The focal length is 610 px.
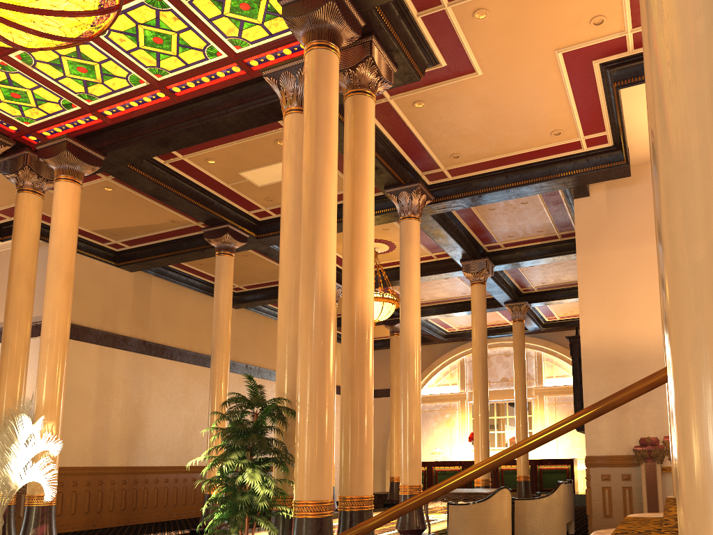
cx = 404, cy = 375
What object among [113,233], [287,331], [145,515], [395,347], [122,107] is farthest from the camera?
[395,347]

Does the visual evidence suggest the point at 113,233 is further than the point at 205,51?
Yes

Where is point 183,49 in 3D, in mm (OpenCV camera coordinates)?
(-2696, -3895, 7245)

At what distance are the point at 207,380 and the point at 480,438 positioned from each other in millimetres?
7889

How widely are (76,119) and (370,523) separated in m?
8.42

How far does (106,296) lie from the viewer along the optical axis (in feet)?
45.0

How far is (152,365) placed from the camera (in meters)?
14.8

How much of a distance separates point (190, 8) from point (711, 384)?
7646 millimetres

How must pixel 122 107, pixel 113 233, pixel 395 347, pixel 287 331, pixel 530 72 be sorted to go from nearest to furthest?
1. pixel 287 331
2. pixel 530 72
3. pixel 122 107
4. pixel 113 233
5. pixel 395 347

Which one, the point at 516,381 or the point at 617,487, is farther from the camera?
the point at 516,381

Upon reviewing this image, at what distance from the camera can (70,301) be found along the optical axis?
8.57 metres

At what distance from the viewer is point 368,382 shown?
20.8ft

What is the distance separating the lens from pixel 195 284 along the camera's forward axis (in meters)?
15.9

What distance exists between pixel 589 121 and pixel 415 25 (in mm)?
3319

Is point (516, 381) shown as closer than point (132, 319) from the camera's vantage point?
No

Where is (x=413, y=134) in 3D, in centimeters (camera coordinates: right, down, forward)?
(10, -366, 921)

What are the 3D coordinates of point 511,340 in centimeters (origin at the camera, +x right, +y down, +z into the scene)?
(392, -126, 2222)

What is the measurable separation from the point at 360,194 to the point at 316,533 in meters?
3.60

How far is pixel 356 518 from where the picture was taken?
6.06m

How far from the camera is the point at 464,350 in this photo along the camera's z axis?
22900mm

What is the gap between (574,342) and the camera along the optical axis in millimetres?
10525

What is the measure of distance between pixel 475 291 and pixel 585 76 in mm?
6346

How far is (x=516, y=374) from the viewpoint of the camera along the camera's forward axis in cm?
1740
